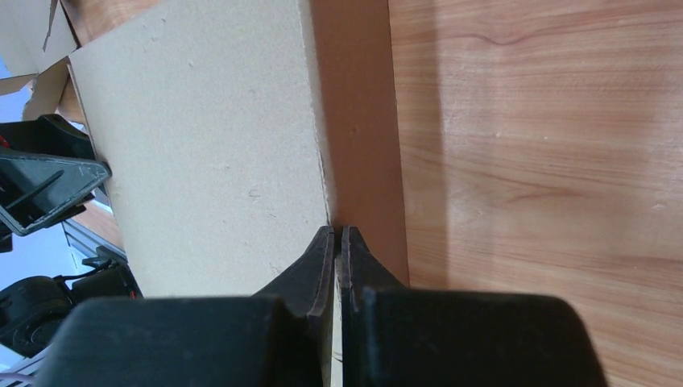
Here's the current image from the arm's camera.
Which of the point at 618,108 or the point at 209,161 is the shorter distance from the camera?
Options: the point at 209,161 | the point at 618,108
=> the point at 618,108
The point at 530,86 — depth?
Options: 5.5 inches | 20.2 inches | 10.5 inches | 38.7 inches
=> 5.5 inches
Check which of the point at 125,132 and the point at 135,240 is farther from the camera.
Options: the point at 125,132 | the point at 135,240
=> the point at 135,240
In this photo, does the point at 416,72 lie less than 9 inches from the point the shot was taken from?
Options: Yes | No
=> Yes
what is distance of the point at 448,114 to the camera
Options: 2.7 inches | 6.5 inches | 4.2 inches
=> 6.5 inches
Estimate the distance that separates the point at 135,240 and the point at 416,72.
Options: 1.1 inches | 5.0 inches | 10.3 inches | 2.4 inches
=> 10.3 inches
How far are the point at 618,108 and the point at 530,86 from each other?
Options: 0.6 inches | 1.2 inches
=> 1.2 inches
